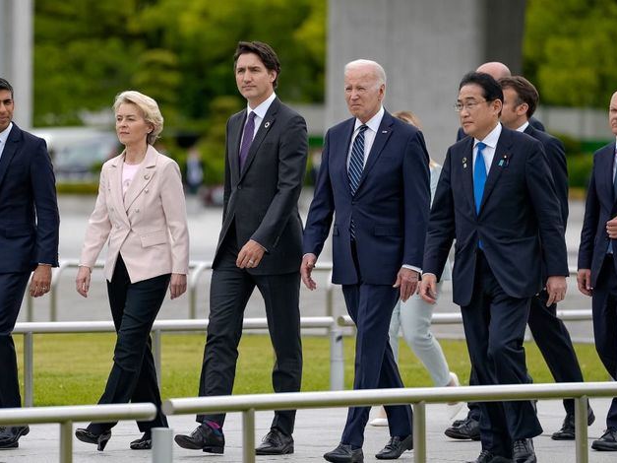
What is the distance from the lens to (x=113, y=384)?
703 inches

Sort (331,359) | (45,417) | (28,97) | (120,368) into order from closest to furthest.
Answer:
(45,417) < (120,368) < (331,359) < (28,97)

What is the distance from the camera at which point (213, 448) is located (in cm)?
1750

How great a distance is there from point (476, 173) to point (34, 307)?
20.8 metres

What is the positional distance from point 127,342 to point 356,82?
1846mm

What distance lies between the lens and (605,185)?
19.4 m

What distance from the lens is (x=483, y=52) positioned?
49964 mm

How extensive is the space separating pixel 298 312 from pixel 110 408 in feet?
20.2

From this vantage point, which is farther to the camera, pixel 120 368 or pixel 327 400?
pixel 120 368

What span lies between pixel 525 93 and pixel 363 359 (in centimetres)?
251

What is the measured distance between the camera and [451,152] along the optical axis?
17.2m

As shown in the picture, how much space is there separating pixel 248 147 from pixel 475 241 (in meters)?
1.85

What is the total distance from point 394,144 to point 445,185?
18.9 inches

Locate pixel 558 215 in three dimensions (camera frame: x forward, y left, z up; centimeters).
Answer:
(1664, -123, 8)

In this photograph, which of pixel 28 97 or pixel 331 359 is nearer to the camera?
pixel 331 359

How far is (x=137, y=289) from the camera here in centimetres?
1799

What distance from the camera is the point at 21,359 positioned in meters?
28.5

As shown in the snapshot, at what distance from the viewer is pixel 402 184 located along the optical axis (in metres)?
17.7

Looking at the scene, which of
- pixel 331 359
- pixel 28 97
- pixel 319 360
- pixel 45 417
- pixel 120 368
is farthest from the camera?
pixel 28 97

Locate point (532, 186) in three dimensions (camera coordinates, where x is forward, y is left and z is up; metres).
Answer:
(16.72, -1.11, 0.22)

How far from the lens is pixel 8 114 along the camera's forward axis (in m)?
18.4

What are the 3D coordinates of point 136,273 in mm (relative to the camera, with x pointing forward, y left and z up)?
(17923, 911, -221)

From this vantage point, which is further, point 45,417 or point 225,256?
point 225,256
